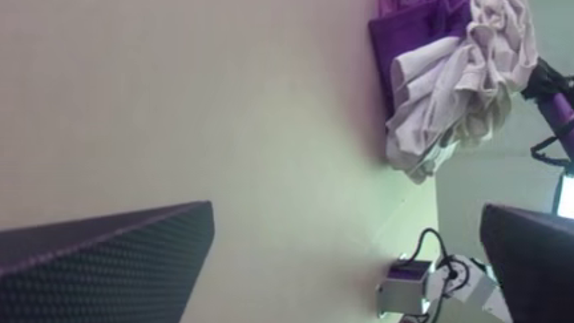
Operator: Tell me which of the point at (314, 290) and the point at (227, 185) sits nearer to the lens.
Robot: point at (227, 185)
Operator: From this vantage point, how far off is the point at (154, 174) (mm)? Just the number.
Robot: 294
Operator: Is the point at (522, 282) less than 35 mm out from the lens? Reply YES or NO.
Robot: NO
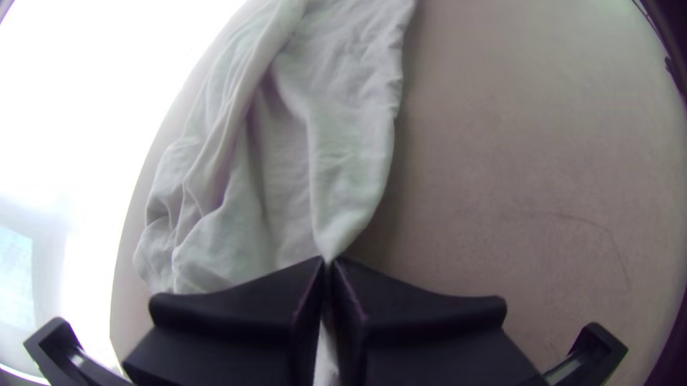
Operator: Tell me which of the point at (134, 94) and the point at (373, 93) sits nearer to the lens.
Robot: point at (373, 93)
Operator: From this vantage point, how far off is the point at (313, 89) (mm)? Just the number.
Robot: 157
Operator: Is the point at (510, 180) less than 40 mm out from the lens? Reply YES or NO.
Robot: NO
